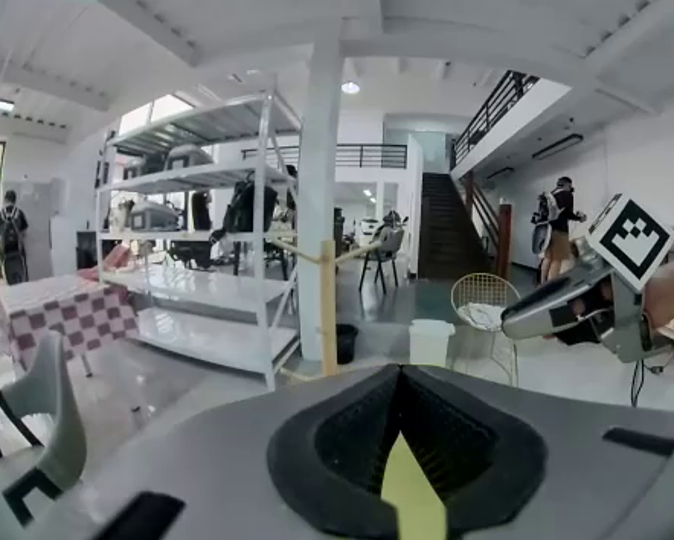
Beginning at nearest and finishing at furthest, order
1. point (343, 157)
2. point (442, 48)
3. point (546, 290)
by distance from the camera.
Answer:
point (546, 290)
point (442, 48)
point (343, 157)

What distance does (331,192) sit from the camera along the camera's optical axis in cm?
179.5

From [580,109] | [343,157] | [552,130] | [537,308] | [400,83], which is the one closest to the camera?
[537,308]

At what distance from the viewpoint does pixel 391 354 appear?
6.351 feet

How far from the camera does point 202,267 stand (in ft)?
12.748

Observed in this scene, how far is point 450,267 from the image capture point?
349.4 centimetres

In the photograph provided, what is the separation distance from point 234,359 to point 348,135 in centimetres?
706.9

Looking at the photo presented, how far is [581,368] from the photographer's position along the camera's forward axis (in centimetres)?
116.5

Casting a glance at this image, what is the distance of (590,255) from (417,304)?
2.296 meters

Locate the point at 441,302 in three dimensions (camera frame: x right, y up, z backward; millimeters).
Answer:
(1108, -373, -2299)

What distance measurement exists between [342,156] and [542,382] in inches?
288.22

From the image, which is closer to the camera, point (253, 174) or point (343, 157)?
point (253, 174)

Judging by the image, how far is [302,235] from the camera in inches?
68.84

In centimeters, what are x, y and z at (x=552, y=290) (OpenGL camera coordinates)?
(23.6, -2.9, -18.5)

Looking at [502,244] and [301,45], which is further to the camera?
[502,244]

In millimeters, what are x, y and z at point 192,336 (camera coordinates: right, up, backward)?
(-1251, -568, -1914)

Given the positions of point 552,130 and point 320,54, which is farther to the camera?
point 552,130

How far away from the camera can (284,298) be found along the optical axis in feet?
5.697

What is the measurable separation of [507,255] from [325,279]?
3.845 meters

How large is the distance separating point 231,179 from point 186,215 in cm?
467.2

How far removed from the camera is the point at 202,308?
252.5 cm

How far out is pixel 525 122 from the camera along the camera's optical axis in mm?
2041

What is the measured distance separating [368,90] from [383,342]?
6821 millimetres
